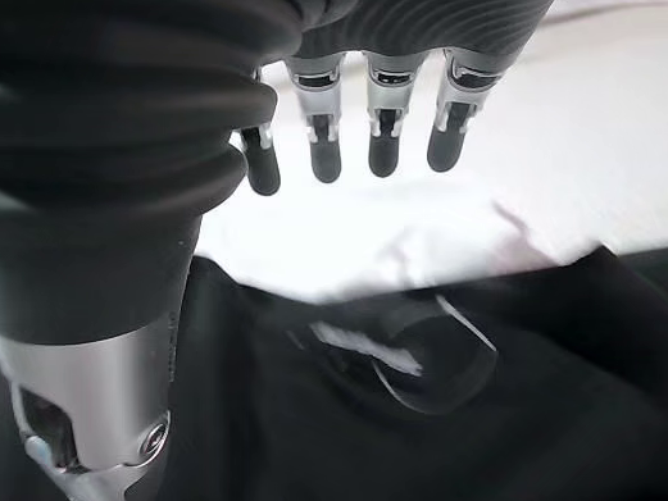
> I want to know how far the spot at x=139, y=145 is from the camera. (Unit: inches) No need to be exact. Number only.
2
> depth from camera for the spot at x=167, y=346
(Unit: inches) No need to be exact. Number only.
3
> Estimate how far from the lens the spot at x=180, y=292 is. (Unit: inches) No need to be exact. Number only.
3
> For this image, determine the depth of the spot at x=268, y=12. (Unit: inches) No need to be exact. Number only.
2
